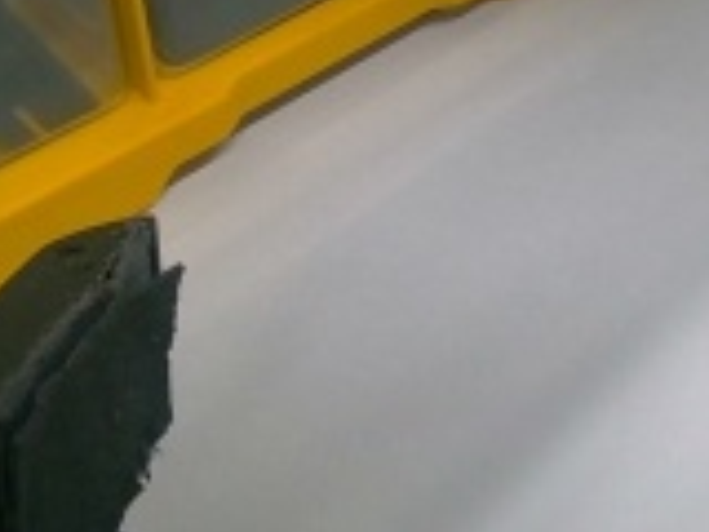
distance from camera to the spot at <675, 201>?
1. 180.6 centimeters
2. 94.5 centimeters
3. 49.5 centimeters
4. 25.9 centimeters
4
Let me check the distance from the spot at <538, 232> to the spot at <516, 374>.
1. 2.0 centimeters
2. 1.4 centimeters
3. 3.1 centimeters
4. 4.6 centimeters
4
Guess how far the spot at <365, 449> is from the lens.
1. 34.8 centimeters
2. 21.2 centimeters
2
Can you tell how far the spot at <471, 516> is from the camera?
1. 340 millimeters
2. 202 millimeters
2
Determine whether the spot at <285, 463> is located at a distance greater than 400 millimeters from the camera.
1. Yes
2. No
2
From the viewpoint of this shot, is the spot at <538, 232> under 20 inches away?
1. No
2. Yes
2
